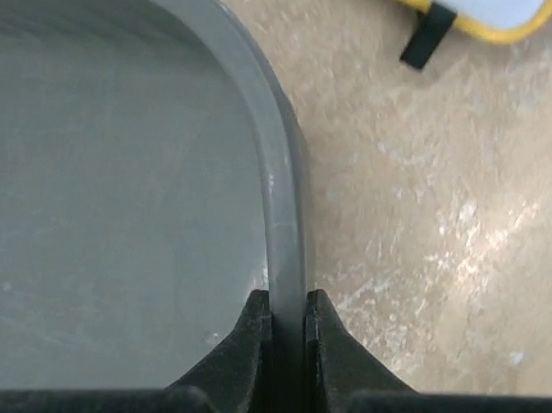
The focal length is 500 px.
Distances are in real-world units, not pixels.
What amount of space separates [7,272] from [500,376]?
0.937ft

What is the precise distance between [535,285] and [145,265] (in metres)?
0.213

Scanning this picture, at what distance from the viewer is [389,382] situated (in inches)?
3.07

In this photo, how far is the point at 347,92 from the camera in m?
0.270

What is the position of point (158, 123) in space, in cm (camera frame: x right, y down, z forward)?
(-5.6, -3.9, 24.4)

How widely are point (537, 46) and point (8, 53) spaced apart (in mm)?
266

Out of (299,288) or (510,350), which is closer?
(299,288)

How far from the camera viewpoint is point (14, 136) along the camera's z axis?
0.269 metres

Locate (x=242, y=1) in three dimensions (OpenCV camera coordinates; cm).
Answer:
(-1.7, -10.6, 27.1)

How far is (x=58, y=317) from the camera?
0.270 meters

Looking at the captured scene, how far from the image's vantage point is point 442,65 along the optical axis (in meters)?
0.264

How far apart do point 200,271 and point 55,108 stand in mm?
111

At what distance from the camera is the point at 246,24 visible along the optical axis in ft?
0.891

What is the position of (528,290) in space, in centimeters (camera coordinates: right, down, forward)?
(14.2, 4.7, 27.3)

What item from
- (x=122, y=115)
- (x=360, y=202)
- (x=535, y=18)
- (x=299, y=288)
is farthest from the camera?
(x=360, y=202)

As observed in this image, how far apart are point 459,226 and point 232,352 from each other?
0.209 meters

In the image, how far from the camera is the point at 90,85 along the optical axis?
256 mm

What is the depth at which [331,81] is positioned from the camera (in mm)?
271

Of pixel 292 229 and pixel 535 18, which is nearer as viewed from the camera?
pixel 292 229

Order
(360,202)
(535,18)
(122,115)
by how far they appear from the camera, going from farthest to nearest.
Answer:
(360,202) → (122,115) → (535,18)

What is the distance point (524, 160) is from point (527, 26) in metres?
0.071

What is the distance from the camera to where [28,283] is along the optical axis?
27.5 cm
